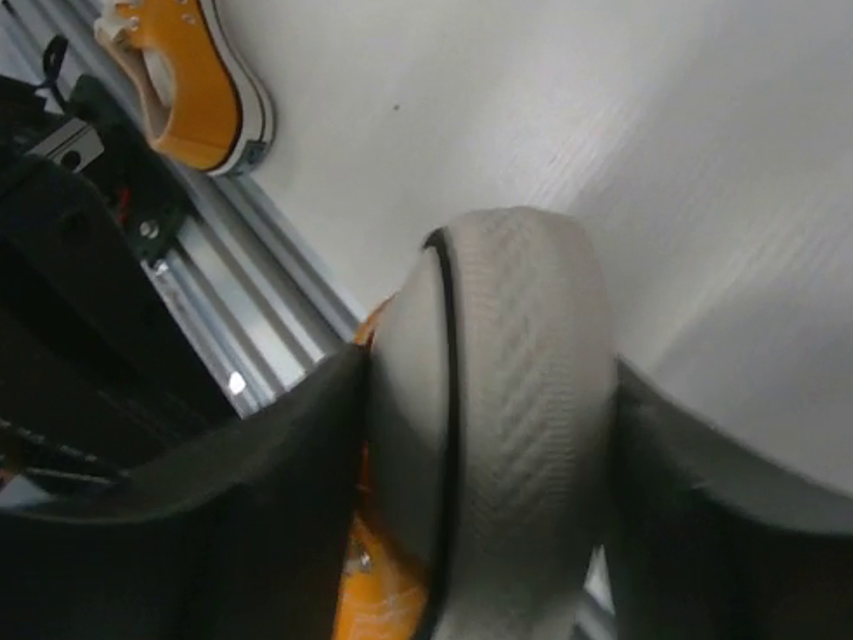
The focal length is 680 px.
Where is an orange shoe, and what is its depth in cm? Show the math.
Position in the image: (181, 35)
Edge pixels: (119, 65), (221, 21)
Apparent size = sqrt((221 - 119)^2 + (65 - 21)^2) = 111 px
Actual size ≈ 7.2 cm
Depth = focal length * actual size / apparent size = 680 * 7.2 / 111 = 44.1 cm
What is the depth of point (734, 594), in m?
0.057
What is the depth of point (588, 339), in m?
0.120
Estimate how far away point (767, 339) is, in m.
0.284
